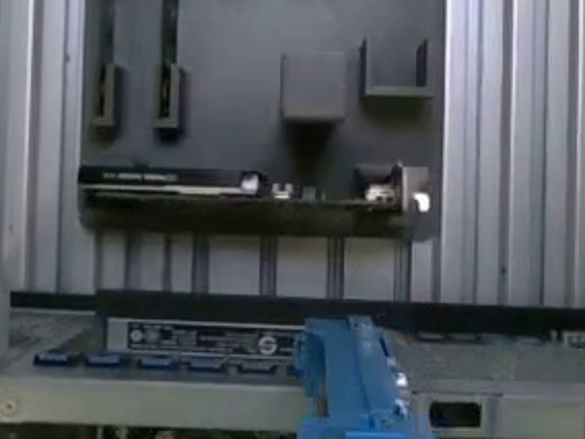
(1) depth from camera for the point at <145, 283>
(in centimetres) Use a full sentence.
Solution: The depth of the point at <145, 283> is 47.3 centimetres.
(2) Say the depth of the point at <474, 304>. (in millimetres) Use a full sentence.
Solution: The point at <474, 304> sits 466 millimetres from the camera.
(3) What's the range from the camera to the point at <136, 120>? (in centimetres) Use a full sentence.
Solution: In this image, the depth of the point at <136, 120> is roughly 46.0 centimetres.
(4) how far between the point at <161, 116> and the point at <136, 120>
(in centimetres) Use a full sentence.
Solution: The segment joining the point at <161, 116> and the point at <136, 120> has a length of 2.0 centimetres.
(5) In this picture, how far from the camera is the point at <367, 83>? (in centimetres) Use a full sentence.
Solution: Relative to the camera, the point at <367, 83> sits at a depth of 43.3 centimetres.
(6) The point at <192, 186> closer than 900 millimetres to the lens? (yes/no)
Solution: Yes
